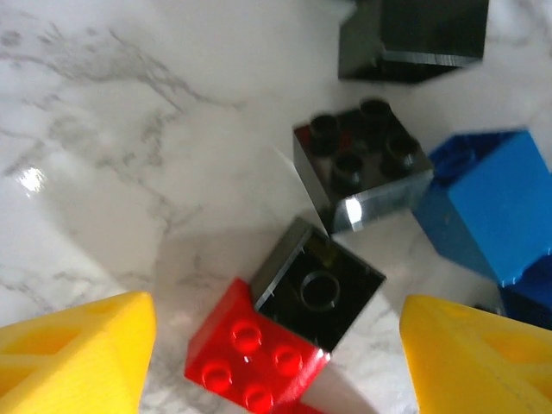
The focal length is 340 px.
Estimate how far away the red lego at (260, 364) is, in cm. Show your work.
Physical span ≈ 4.1 cm
Edge pixels: (204, 321), (300, 395)
Span in the image = √((300 - 204)² + (395 - 321)²) = 121 px
Distance from the camera = focal length × physical span / span in the image = 340 × 4.1 / 121 = 11.5 cm
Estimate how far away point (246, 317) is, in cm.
10.4
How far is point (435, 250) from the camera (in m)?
0.136
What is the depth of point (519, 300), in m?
0.134
